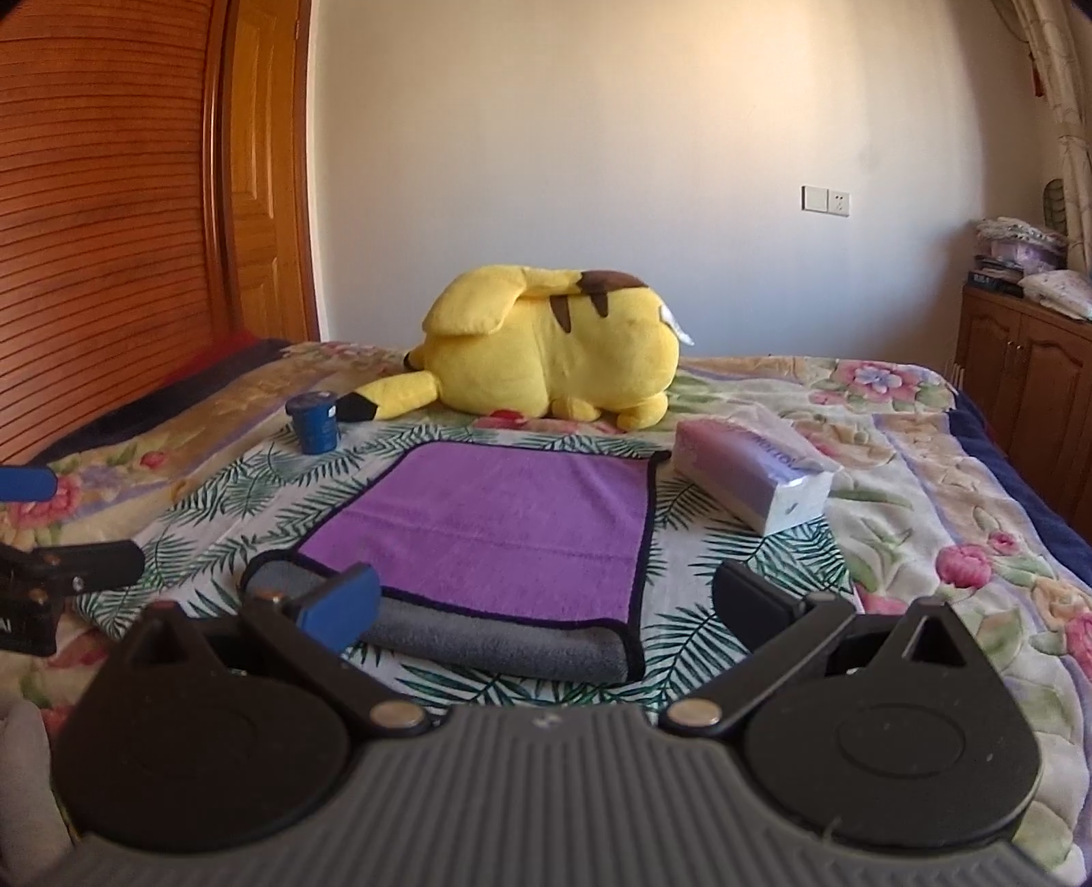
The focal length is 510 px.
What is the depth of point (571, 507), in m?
0.46
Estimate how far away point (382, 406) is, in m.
0.68
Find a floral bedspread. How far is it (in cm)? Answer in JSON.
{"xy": [919, 518], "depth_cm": 44.4}
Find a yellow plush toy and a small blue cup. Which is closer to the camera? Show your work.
Yellow plush toy: pixel (578, 346), depth ≈ 68.9 cm
Small blue cup: pixel (312, 411), depth ≈ 55.4 cm
Comparison: 55.4 < 68.9
Closer to the camera: small blue cup
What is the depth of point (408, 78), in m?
1.43
